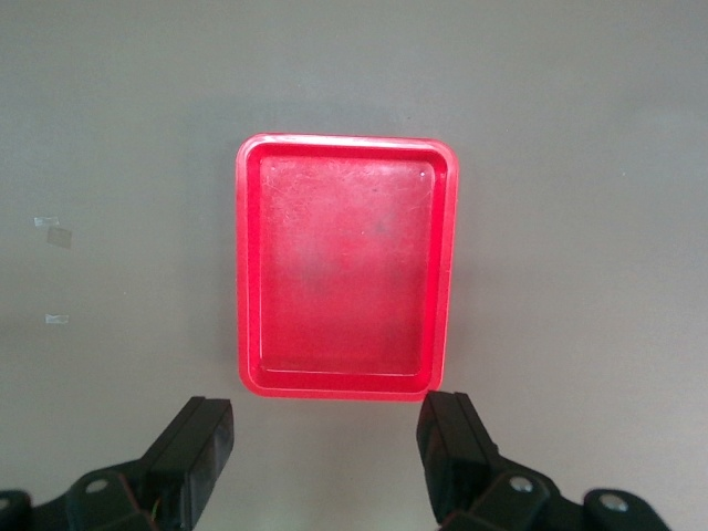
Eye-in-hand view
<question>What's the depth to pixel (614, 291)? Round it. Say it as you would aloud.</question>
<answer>Fifty-six centimetres</answer>
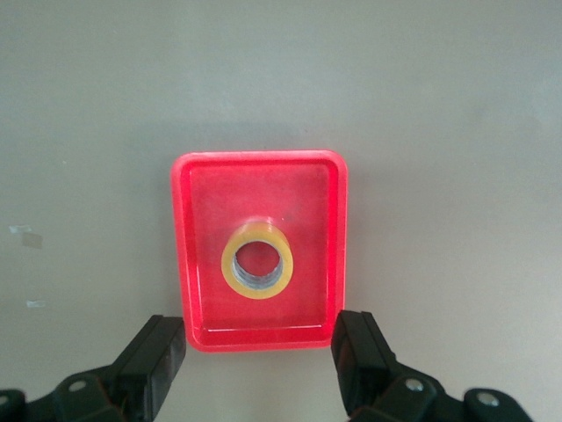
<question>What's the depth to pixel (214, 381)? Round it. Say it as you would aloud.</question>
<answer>Sixty-two centimetres</answer>
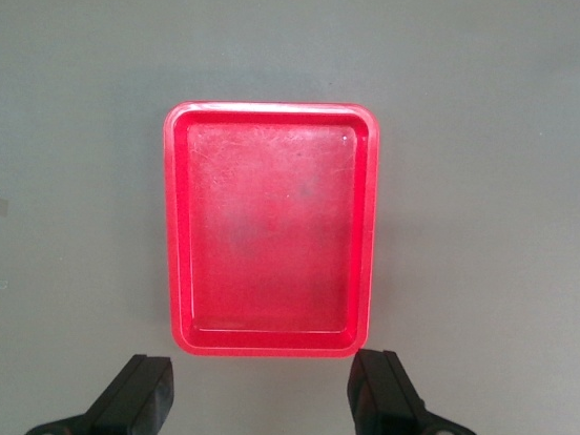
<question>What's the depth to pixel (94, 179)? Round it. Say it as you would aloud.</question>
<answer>Fifty-four centimetres</answer>
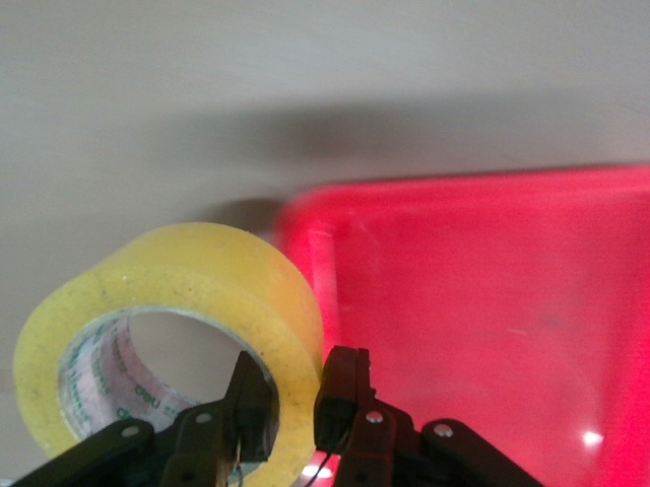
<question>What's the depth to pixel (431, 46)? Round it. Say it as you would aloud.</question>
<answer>Twenty-one centimetres</answer>
